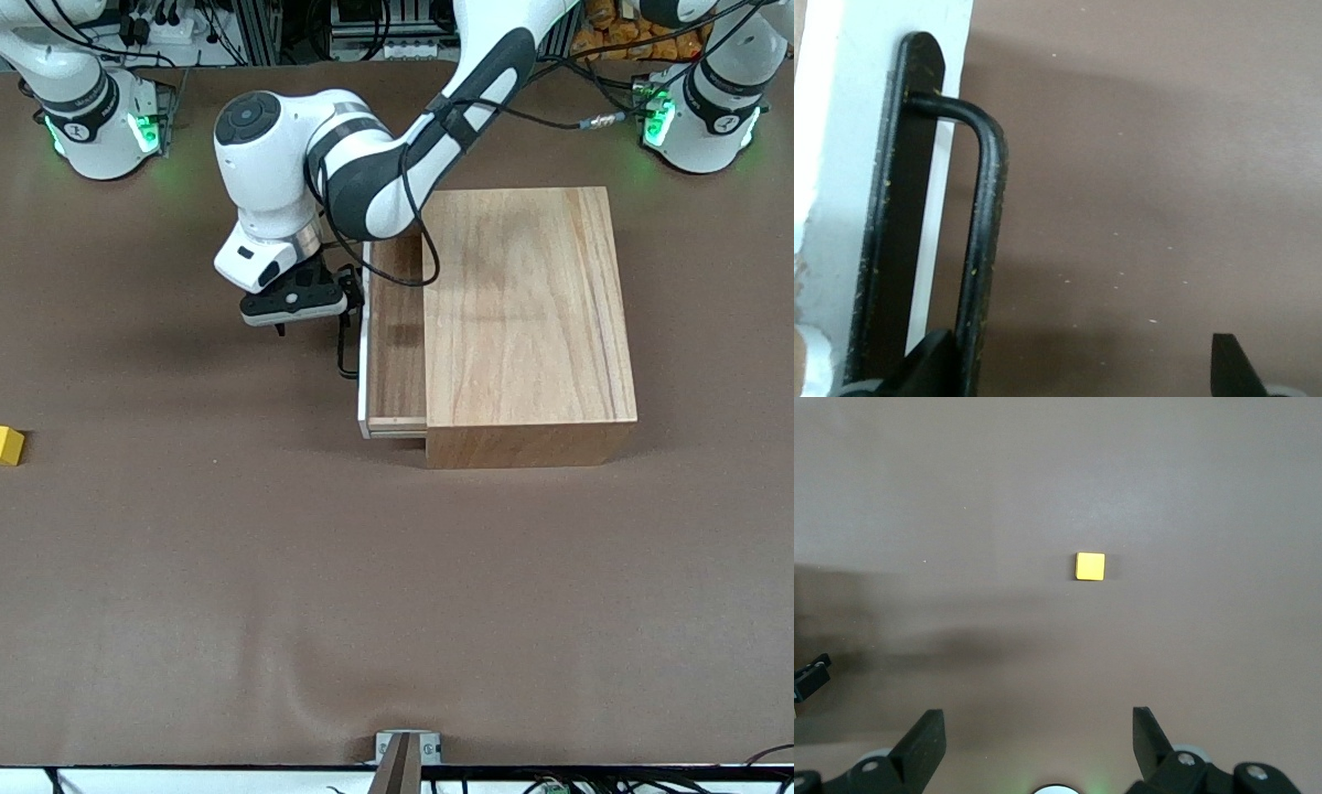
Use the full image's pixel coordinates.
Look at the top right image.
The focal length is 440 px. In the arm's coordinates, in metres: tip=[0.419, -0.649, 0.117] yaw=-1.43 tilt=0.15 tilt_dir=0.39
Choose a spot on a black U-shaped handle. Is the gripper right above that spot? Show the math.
Black U-shaped handle: pixel (979, 255)
Going straight down, the gripper lands at: (1104, 299)
Error right in the picture ≈ -0.029 m
Error up in the picture ≈ 0.042 m
Picture right, in the arm's axes = (cos(yaw), sin(yaw)) = (cos(-1.43), sin(-1.43)) = (0.140, -0.990)
Picture up, in the arm's axes = (-sin(yaw), cos(yaw)) = (0.990, 0.140)
Move = error right · picture right + error up · picture up = -0.029 · (0.140, -0.990) + 0.042 · (0.990, 0.140) = (0.038, 0.035) m
Target = tip + move = (0.419, -0.649) + (0.038, 0.035) = (0.457, -0.614) m
Length of the move = √(0.038² + 0.035²) = 0.052 m
Lined up (within 0.02 m)? 0.052 ≥ 0.02, so no
